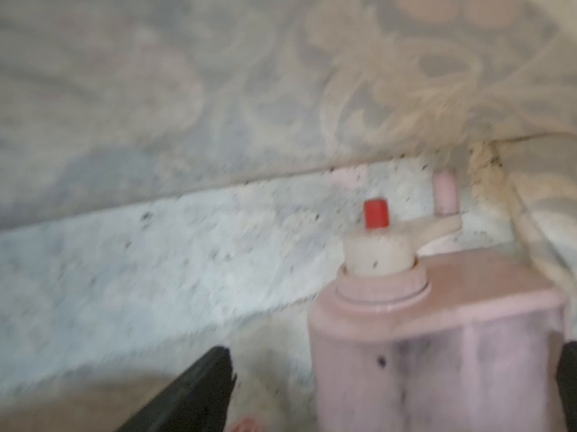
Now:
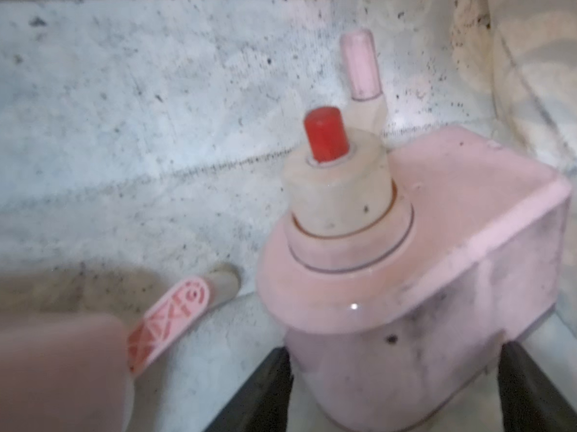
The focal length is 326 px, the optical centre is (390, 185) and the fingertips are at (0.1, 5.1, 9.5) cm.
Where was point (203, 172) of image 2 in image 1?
[260, 316]
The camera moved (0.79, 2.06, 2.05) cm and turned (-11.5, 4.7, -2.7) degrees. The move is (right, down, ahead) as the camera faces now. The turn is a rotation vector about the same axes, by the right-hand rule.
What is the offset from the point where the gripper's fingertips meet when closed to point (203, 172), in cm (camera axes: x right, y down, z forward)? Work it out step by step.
In image 1: (260, 316)
Lens distortion: small, but non-square pixels can throw off triangulation
Depth by eye: about 12.8 cm
Right of the camera = (x - centre x) * depth / focal length = (203 - 390) * 12.8 / 326 = -7.3 cm
Down from the camera = (y - centre y) * depth / focal length = (172 - 185) * 12.8 / 326 = -0.5 cm
Offset = (right, down, depth) - fingertips = (-7.3, -0.5, 12.8) - (0.1, 5.1, 9.5) = (-7.4, -5.6, 3.3) cm
Between the fingers? no
